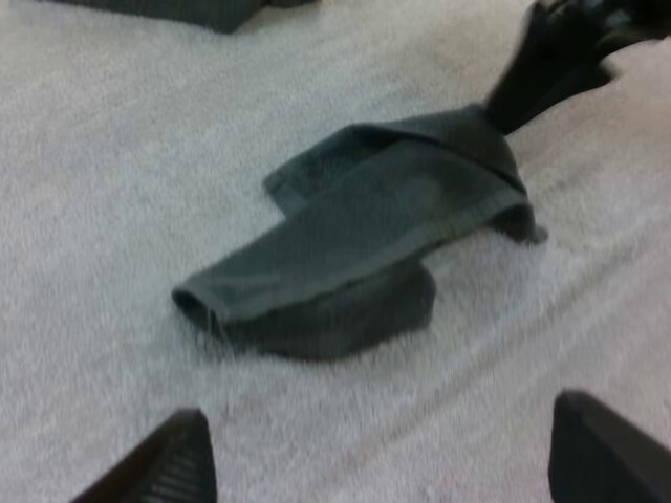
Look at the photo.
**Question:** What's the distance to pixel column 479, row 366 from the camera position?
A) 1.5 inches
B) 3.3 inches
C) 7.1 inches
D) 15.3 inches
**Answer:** D

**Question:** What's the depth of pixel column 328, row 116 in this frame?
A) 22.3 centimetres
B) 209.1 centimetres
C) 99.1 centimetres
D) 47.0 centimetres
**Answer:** D

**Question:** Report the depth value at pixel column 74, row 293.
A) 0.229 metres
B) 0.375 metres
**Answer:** B

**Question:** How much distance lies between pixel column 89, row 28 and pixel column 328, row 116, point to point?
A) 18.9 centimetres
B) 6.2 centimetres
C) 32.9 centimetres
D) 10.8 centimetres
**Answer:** A

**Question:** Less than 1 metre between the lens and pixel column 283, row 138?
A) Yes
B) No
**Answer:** A

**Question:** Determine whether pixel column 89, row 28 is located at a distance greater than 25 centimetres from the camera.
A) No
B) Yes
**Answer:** B

